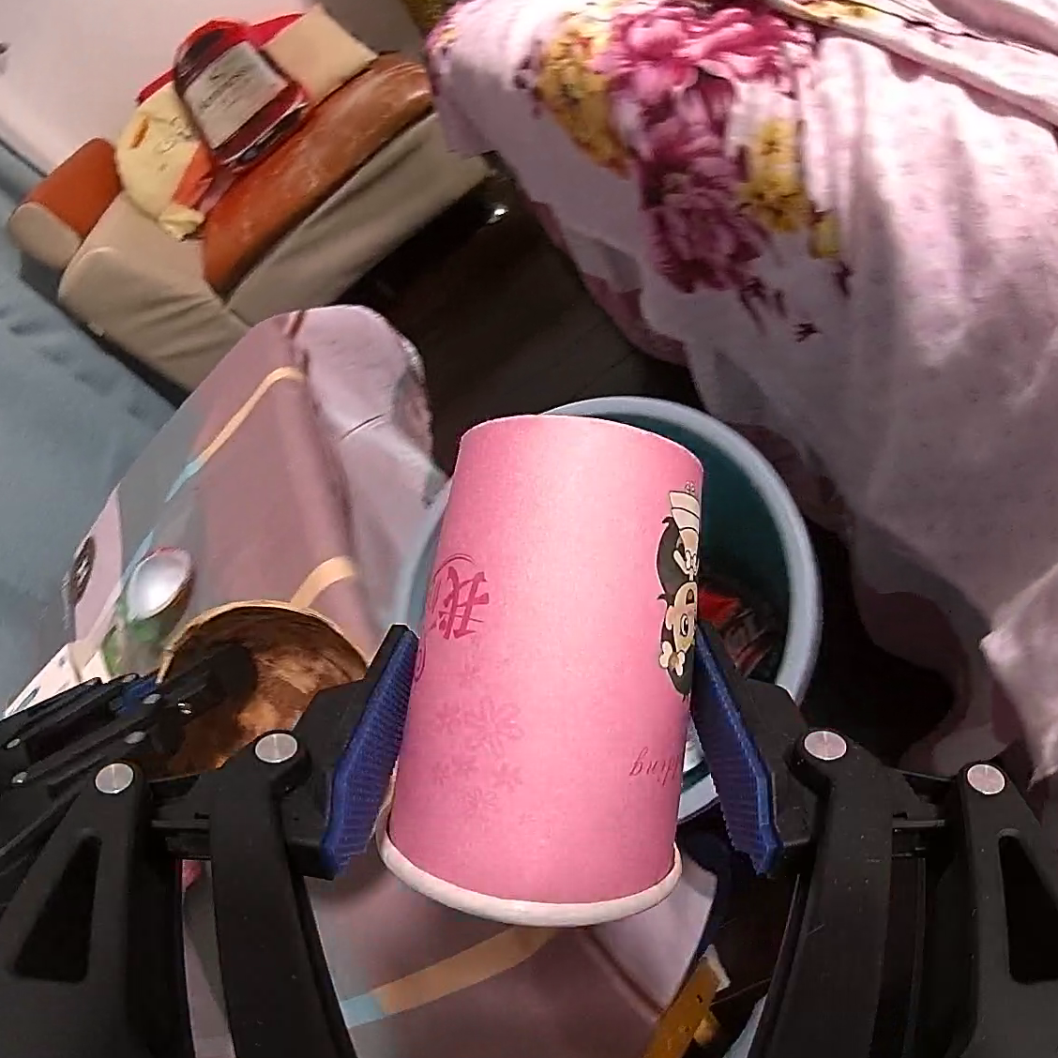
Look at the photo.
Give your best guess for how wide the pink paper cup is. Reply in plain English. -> roughly 2.0 inches
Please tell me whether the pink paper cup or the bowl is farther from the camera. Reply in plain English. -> The bowl, it's more distant.
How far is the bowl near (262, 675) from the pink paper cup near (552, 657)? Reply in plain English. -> Looks like 6.8 inches.
